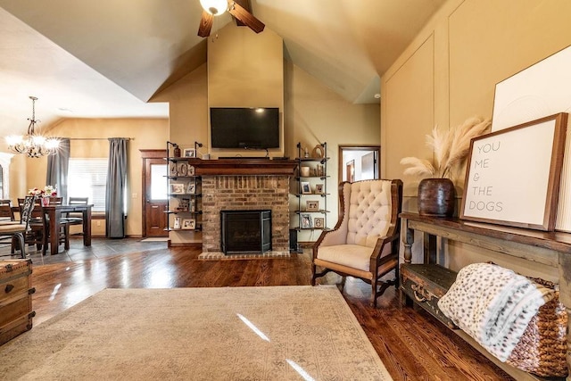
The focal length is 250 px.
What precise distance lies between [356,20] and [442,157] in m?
2.03

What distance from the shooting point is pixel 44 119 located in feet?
19.2

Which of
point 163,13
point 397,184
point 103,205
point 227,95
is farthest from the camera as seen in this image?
point 103,205

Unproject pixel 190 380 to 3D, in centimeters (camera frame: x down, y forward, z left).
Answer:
(102, 136, 51)

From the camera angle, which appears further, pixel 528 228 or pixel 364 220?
pixel 364 220

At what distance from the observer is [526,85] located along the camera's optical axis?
1.48 metres

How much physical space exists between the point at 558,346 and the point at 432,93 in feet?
7.10

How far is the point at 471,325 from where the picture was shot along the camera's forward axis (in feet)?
4.14

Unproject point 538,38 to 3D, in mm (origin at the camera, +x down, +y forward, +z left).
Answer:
(-865, 1449, -1442)

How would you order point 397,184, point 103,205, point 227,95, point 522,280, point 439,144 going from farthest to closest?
1. point 103,205
2. point 227,95
3. point 397,184
4. point 439,144
5. point 522,280

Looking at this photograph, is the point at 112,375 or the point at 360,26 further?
the point at 360,26

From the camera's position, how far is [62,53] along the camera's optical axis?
3.44 meters

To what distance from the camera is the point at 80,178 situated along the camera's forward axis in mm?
6406

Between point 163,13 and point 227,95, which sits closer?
point 163,13

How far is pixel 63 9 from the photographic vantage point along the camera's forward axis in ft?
9.36

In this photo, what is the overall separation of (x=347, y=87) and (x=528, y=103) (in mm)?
3508

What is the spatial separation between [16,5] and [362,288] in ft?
15.4

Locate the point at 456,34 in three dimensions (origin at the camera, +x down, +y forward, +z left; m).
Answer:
(-1.31, 2.13, -1.43)

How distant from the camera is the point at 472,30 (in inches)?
77.0

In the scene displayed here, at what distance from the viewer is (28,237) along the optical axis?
15.3ft

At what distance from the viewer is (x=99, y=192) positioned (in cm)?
641

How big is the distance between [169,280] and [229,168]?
1991 millimetres

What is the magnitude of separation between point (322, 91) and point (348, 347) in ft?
15.4
